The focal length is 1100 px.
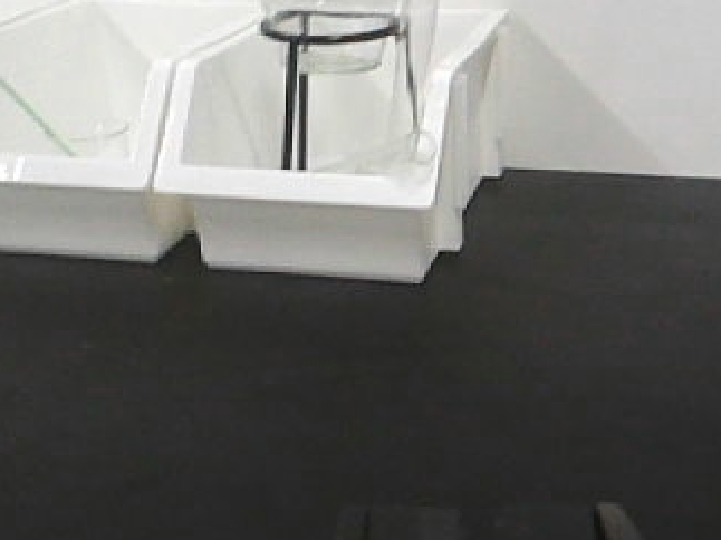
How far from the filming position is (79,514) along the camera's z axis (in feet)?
1.433

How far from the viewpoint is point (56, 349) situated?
0.562 metres

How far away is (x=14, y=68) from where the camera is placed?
732 mm

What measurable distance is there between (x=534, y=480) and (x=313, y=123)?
0.941 ft

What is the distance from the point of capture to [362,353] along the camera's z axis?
54.0 centimetres

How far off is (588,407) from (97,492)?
210mm

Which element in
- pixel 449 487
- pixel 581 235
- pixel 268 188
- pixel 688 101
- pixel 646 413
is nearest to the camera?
pixel 449 487

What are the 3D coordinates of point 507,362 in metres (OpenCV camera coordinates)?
(0.071, 0.045, 0.526)

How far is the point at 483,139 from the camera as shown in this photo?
0.734m

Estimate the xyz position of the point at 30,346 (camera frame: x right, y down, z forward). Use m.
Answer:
(-0.162, 0.039, 0.566)

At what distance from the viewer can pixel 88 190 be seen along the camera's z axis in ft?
2.047

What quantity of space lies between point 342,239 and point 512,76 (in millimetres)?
229

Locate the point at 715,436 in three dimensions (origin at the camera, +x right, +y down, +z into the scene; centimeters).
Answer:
(15.2, 7.2, 45.9)

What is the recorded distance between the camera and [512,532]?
10.6cm

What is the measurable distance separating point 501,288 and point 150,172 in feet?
0.653

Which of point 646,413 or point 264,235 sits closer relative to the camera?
point 646,413

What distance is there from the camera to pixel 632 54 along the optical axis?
0.730 m

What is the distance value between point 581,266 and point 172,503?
0.940ft

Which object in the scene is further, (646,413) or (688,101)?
(688,101)

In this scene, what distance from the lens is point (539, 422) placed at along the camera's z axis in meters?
0.476

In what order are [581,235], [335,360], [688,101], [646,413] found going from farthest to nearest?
[688,101]
[581,235]
[335,360]
[646,413]

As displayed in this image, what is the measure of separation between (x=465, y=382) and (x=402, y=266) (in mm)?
112

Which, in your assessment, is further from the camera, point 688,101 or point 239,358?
point 688,101
